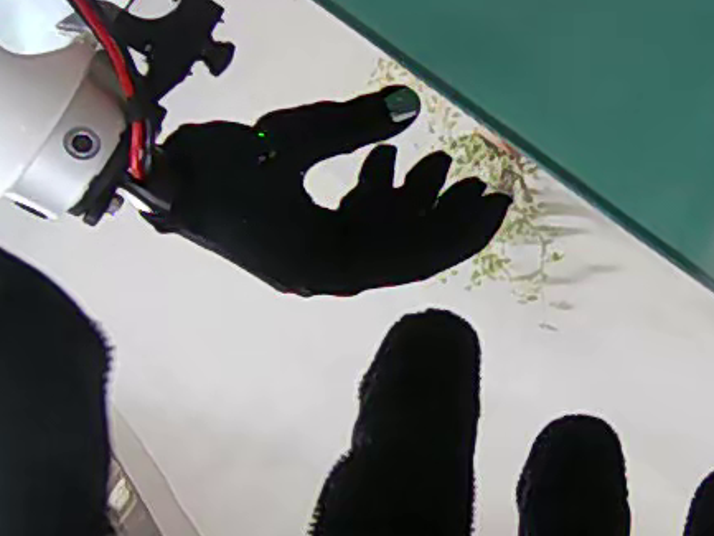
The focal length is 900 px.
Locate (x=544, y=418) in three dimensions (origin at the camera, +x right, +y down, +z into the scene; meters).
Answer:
(0.155, 0.122, 0.715)

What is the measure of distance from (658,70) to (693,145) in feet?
0.097

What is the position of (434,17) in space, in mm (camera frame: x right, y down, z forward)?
(33, -101, 369)

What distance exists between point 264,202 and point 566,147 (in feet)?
0.491

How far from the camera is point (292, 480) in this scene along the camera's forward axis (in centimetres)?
86.7

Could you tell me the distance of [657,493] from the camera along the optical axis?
63.3 cm

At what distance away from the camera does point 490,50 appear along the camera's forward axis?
1.143 feet

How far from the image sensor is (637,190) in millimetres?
307

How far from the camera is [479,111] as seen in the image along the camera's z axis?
344 millimetres

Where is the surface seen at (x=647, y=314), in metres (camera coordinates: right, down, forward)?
(0.229, 0.036, 0.681)

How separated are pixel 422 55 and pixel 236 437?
637mm

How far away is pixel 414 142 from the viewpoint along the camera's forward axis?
0.885 metres

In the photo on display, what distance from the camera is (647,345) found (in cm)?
67.4

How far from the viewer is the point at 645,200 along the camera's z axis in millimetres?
307

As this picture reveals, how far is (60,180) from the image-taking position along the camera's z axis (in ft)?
1.288
